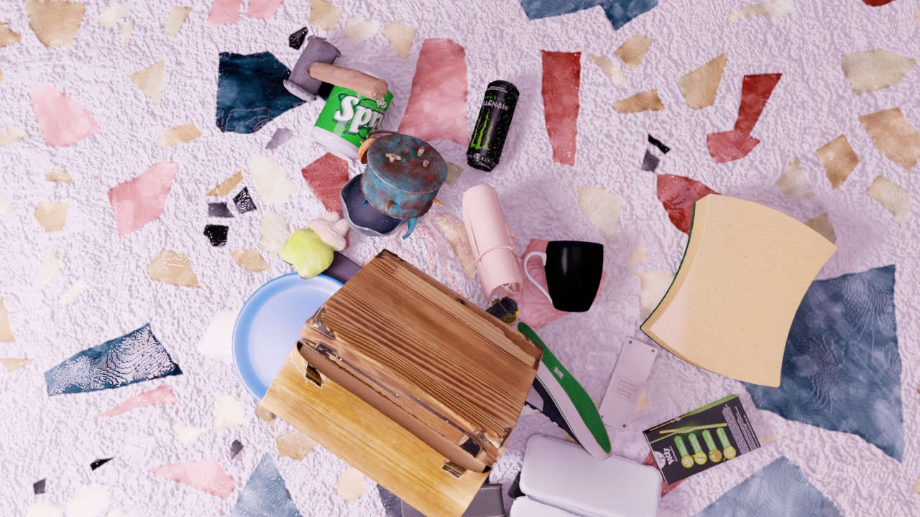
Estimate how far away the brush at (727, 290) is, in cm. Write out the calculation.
Edge pixels: (772, 209), (704, 370)
Real size parallel to the image plane ≈ 25.8 cm
Size in pixels = √((772 − 704)² + (370 − 209)²) = 175 px
Focal length ≈ 660 px
Distance = focal length × real size ÷ size in pixels = 660 × 25.8 ÷ 175 = 97.3 cm
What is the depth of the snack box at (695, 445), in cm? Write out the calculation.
Edge pixels: (653, 458), (748, 418)
Real size parallel to the image plane ≈ 15.4 cm
Size in pixels = √((748 − 653)² + (458 − 418)²) = 103 px
Distance = focal length × real size ÷ size in pixels = 660 × 15.4 ÷ 103 = 98.7 cm
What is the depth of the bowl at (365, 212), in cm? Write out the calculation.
Edge pixels: (346, 183), (393, 234)
Real size parallel to the image plane ≈ 10.7 cm
Size in pixels = √((393 − 346)² + (234 − 183)²) = 69 px
Distance = focal length × real size ÷ size in pixels = 660 × 10.7 ÷ 69 = 102.3 cm
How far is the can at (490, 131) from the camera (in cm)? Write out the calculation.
Edge pixels: (506, 81), (478, 169)
Real size parallel to the image plane ≈ 14.5 cm
Size in pixels = √((506 − 478)² + (169 − 81)²) = 92 px
Distance = focal length × real size ÷ size in pixels = 660 × 14.5 ÷ 92 = 104.0 cm
